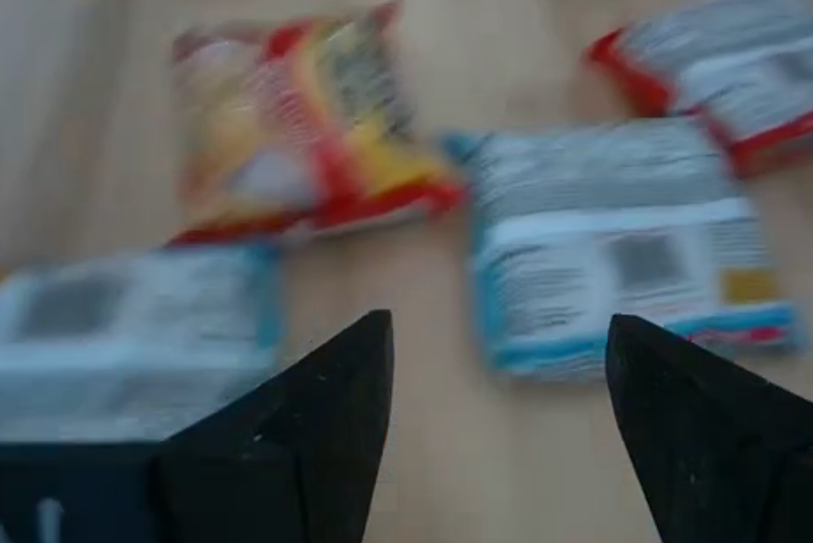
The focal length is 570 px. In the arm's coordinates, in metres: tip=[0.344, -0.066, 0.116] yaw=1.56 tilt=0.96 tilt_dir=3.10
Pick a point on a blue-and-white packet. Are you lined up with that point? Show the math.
Blue-and-white packet: at (620, 264)
Where the gripper would land if lowered straight down: (470, 488)
Error right in the image ≈ 0.056 m
Error up in the image ≈ 0.074 m
Image right, in the arm's axes = (cos(yaw), sin(yaw)) = (cos(1.56), sin(1.56)) = (0.011, 1.000)
Image up, in the arm's axes = (-sin(yaw), cos(yaw)) = (-1.000, 0.011)
Move = error right · image right + error up · image up = 0.056 · (0.011, 1.000) + 0.074 · (-1.000, 0.011) = (-0.073, 0.057) m
Goal = tip + move = (0.344, -0.066) + (-0.073, 0.057) = (0.271, -0.009) m
Length of the move = √((-0.073)² + 0.057²) = 0.093 m
Lined up (within 0.02 m)? 0.093 ≥ 0.02, so no
